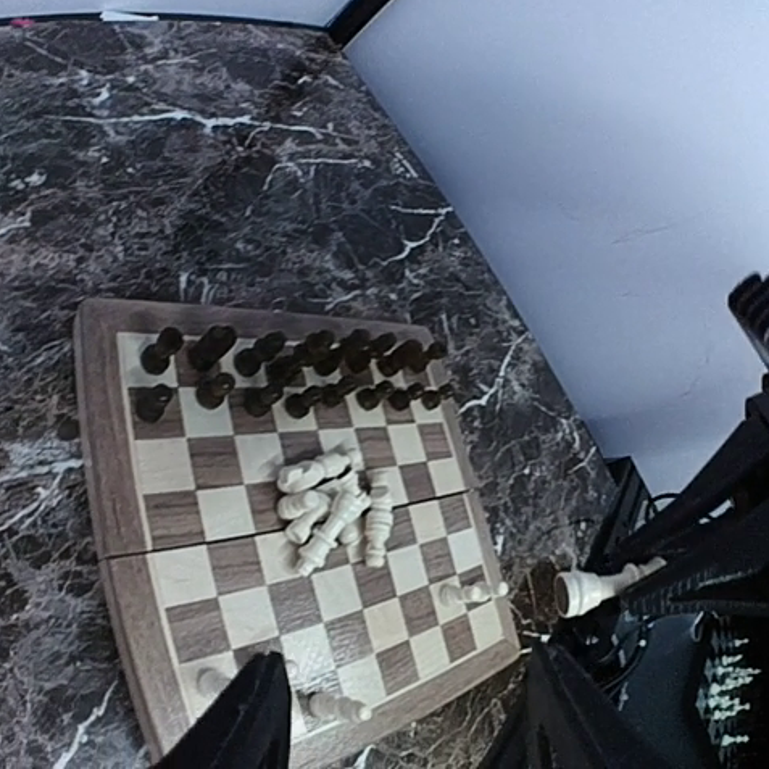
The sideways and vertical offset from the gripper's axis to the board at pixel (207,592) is 10.1 centimeters to the left and 11.8 centimeters down.
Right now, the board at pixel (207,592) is 20.5 centimeters from the gripper tips.
